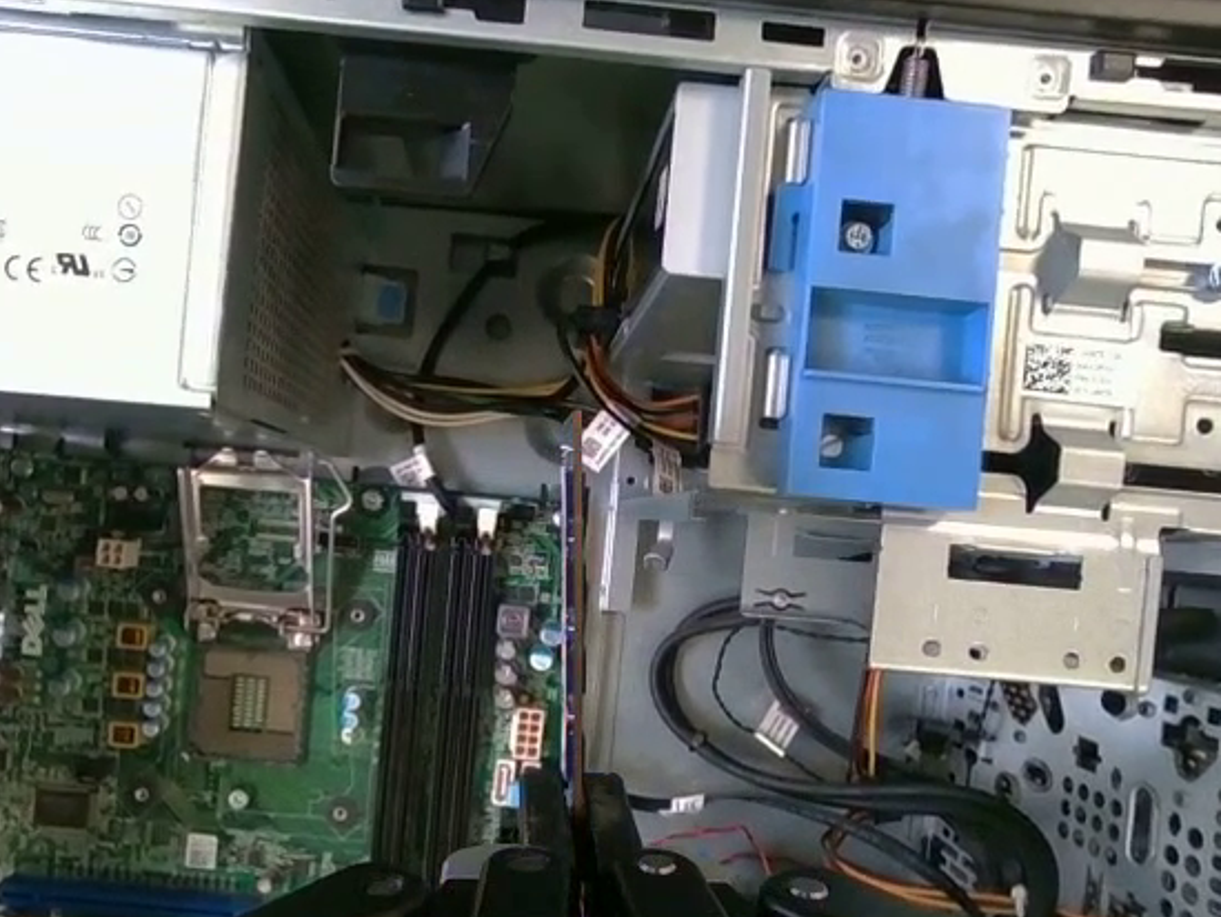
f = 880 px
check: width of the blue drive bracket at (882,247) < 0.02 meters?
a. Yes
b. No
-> b.
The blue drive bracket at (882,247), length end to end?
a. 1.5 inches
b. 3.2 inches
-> b.
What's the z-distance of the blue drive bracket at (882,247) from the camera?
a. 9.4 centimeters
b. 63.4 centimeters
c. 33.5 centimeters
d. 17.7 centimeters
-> d.
